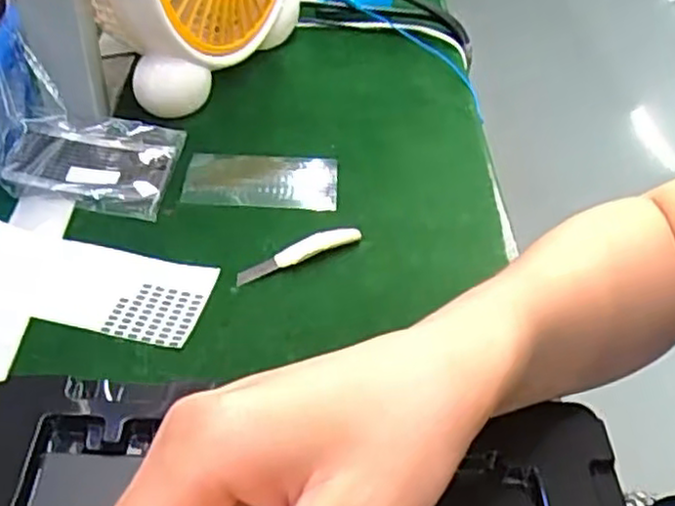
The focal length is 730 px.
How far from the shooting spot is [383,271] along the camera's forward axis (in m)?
0.461

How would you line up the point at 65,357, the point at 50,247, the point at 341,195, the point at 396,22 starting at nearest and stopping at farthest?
the point at 65,357, the point at 50,247, the point at 341,195, the point at 396,22

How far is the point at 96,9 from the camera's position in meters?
0.527

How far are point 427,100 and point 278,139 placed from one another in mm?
139

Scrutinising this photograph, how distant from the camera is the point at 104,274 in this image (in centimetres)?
44.3

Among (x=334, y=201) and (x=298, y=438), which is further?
(x=334, y=201)

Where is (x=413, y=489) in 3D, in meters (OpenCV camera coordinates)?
(0.020, 0.062, 0.190)

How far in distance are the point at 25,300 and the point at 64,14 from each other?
0.212 m

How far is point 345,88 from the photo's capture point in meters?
0.618

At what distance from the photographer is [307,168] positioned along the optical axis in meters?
0.540

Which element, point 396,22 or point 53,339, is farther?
point 396,22

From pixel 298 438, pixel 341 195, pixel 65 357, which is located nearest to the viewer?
pixel 298 438

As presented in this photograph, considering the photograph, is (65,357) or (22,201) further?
(22,201)

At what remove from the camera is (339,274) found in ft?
1.497

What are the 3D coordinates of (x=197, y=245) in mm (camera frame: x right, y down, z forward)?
(-90, -5, 464)

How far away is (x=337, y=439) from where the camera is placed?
0.186 m

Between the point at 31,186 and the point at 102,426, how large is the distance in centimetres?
24.0

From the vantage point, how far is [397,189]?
52.4 centimetres

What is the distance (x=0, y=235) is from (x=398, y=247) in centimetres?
25.6

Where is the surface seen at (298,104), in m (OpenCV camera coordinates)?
(-0.032, -0.122, 0.595)

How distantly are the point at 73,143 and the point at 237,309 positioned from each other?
7.64 inches

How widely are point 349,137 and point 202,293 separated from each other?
19.6cm

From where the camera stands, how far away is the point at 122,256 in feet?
1.490
